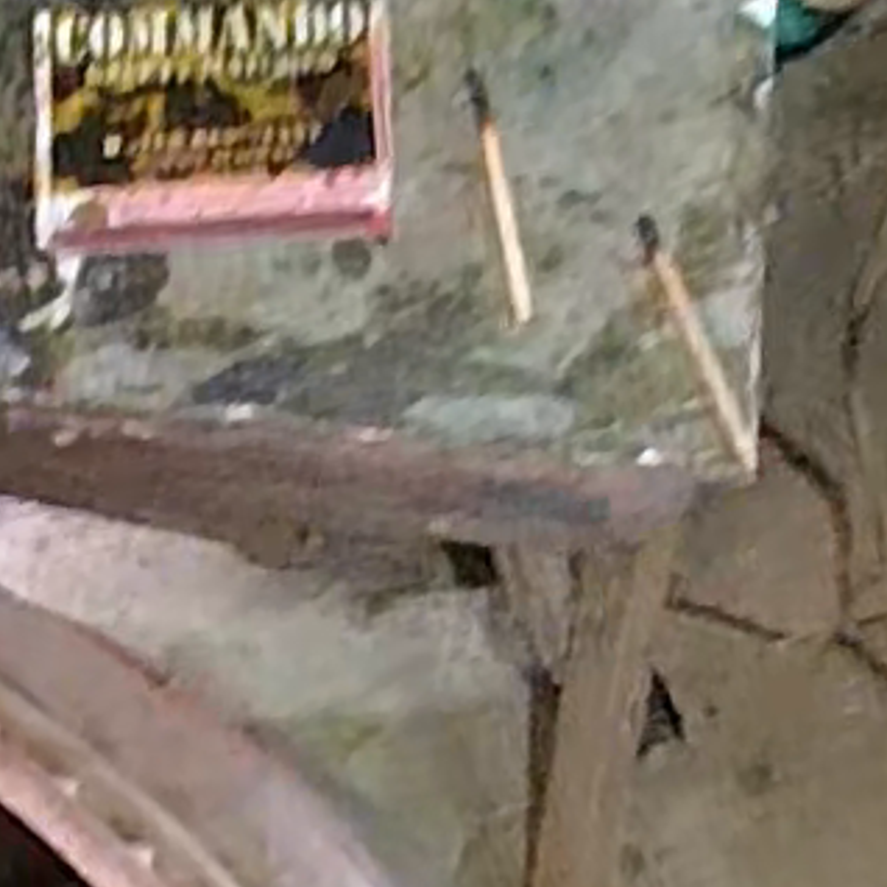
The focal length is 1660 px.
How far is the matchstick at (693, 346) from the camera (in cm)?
25.2
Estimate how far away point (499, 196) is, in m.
0.259
